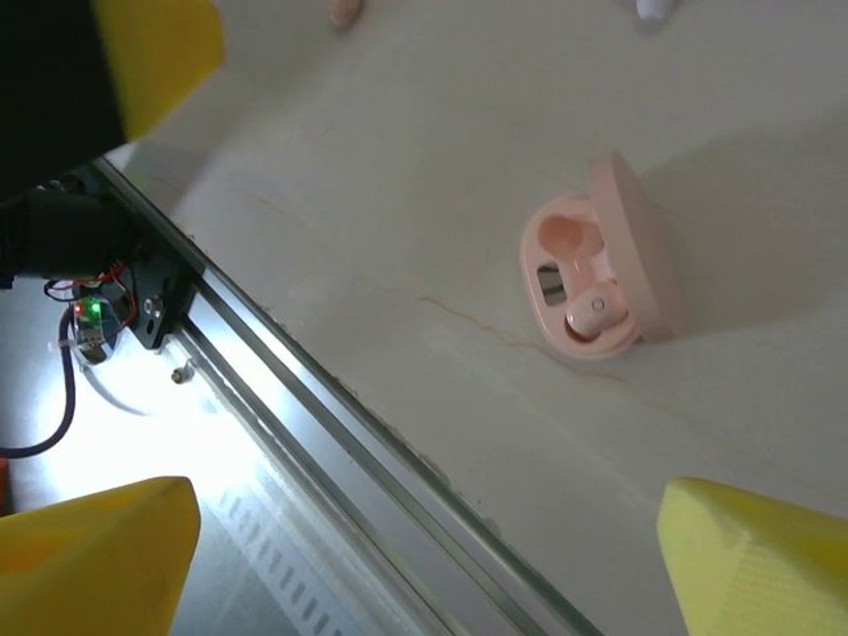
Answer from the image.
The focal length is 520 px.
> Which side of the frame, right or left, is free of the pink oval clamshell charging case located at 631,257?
Left.
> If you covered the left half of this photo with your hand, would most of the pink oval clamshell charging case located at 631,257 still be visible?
Yes.
